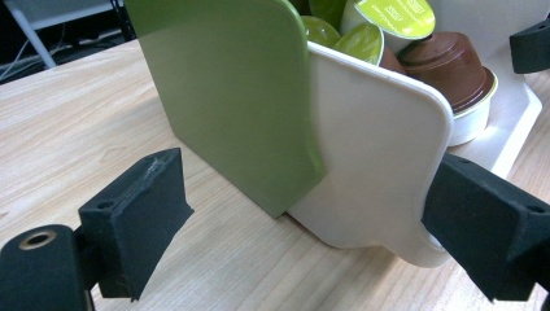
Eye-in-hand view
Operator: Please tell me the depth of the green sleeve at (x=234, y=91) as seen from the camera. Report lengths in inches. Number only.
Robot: 5.0
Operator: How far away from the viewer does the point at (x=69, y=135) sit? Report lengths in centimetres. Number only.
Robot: 23.9
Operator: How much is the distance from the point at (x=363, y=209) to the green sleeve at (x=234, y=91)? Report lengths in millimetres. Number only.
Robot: 75
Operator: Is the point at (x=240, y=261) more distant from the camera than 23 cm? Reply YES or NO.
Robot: NO.
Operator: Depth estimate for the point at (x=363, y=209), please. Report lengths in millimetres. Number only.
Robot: 104
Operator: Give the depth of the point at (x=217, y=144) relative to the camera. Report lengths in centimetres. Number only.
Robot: 17.7
